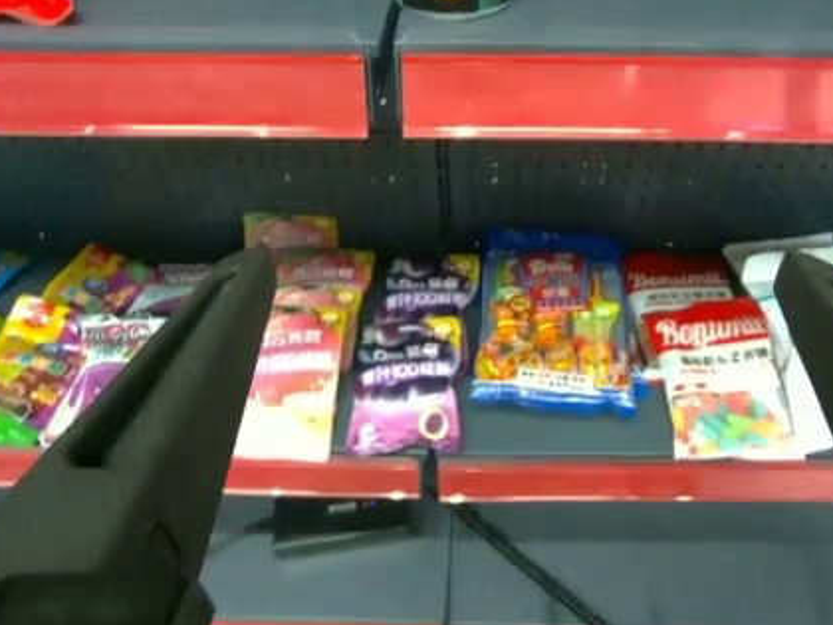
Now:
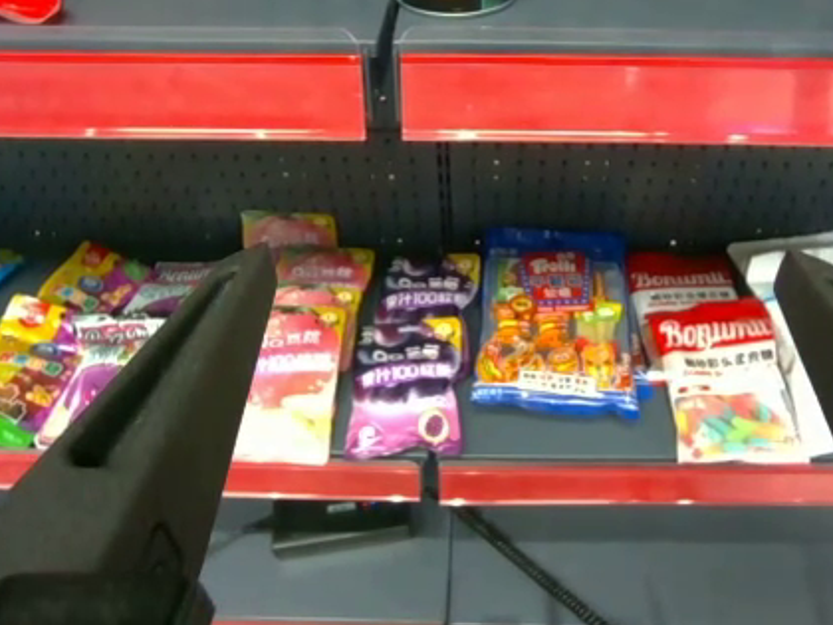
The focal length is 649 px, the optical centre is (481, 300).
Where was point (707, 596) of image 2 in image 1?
[705, 595]
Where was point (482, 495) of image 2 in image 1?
[482, 491]
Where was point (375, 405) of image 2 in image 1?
[376, 403]
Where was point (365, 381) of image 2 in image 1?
[366, 380]
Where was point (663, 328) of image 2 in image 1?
[659, 327]
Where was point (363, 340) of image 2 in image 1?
[364, 339]
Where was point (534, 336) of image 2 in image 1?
[532, 335]
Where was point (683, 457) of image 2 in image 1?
[679, 453]
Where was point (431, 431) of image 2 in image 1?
[431, 428]
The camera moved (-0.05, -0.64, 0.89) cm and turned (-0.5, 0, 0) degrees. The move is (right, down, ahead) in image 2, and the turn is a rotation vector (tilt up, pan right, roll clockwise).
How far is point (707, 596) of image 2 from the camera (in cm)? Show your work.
In image 1: (705, 595)
Lens distortion: small
With the camera's turn undone = (705, 595) rotated by (0.5, 0, 0) degrees = (704, 588)
Shift in y = 588 - 596 = -8 px, too small to triangulate
Depth by eye: about 86.5 cm
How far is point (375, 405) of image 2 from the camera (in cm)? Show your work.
In image 1: (376, 403)
Lens distortion: small
With the camera's turn undone = (376, 403) rotated by (0.5, 0, 0) degrees = (376, 397)
Shift in y = 397 - 405 = -8 px, too small to triangulate
Depth by eye: about 60.7 cm
